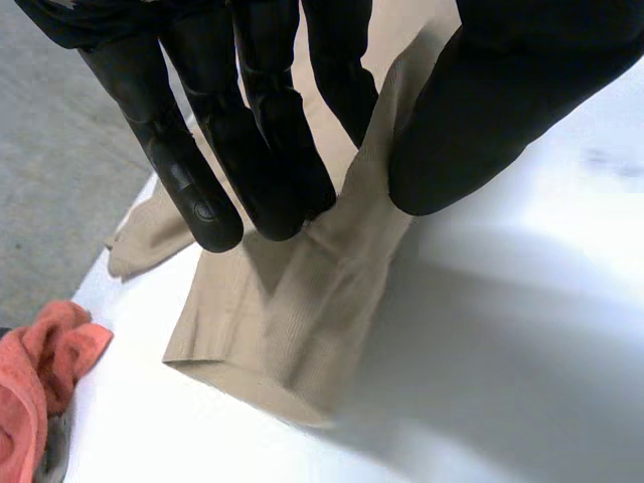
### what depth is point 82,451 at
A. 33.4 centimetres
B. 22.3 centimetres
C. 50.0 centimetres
A. 33.4 centimetres

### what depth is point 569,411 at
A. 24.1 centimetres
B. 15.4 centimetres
B. 15.4 centimetres

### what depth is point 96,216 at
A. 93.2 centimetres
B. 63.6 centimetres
B. 63.6 centimetres

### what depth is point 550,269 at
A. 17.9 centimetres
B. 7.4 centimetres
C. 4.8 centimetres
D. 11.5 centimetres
A. 17.9 centimetres

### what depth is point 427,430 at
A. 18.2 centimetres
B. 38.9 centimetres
A. 18.2 centimetres

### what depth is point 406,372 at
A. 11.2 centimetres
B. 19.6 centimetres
B. 19.6 centimetres

